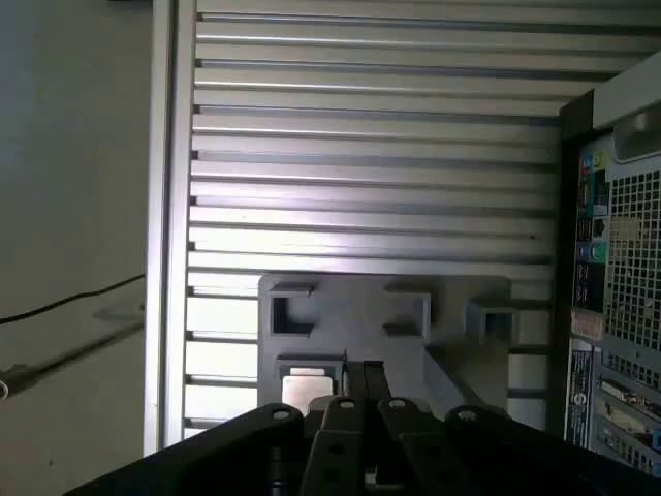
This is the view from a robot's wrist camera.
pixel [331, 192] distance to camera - 355 millimeters
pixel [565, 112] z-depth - 325 millimeters
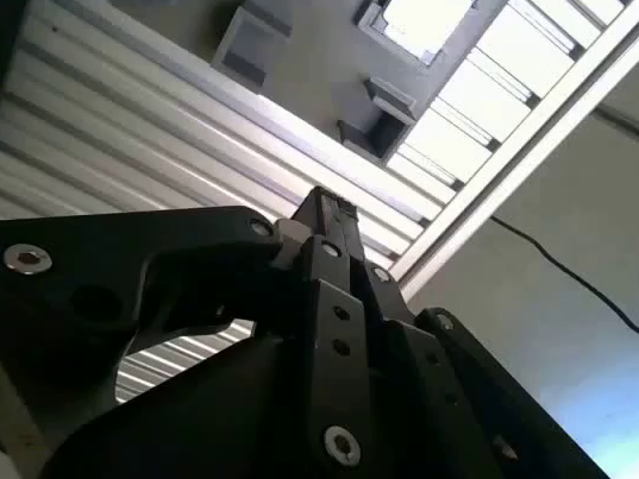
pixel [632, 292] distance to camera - 1524 millimeters
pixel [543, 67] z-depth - 322 millimeters
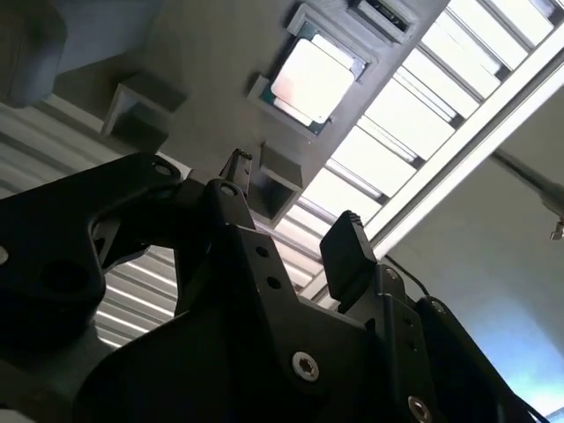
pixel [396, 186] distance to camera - 280 millimeters
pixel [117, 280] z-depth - 328 millimeters
